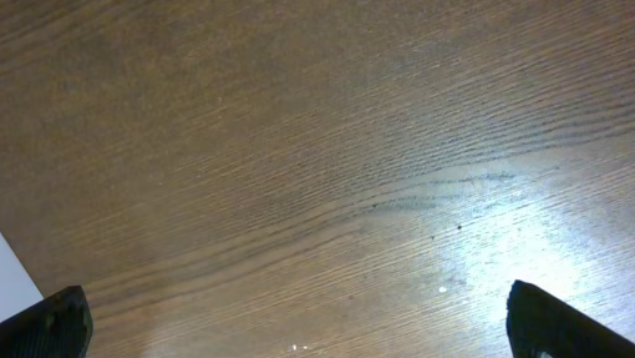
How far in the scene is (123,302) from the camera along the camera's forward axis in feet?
0.859

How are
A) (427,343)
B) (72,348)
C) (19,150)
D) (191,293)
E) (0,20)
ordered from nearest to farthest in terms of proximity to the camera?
(72,348) → (0,20) → (19,150) → (191,293) → (427,343)

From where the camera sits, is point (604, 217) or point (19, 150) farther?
point (604, 217)

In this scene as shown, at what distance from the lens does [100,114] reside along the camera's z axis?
0.726 ft

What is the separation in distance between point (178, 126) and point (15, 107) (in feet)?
0.310

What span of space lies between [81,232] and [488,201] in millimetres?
255

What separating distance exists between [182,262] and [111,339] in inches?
3.16

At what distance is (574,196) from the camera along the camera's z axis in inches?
10.35

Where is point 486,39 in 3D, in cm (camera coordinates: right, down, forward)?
(9.3, -7.7, 22.7)

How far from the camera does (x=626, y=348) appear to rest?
7.0 centimetres

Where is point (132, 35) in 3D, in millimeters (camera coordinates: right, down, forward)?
(-101, -78, 210)

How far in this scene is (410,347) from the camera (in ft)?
0.954

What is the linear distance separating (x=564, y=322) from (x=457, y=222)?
186 millimetres

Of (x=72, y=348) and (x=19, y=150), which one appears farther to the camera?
(x=19, y=150)

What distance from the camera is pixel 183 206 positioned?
9.60 inches

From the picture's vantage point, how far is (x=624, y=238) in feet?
0.904

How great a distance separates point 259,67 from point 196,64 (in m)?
0.035

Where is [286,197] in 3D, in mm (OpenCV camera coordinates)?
(-19, 11, 248)

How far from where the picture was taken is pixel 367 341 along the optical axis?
0.940 feet

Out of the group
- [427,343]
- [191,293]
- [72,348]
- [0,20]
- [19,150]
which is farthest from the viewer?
[427,343]

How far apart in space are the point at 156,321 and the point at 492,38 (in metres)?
0.272

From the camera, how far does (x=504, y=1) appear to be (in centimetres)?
22.2

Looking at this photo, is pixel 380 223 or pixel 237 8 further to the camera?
pixel 380 223
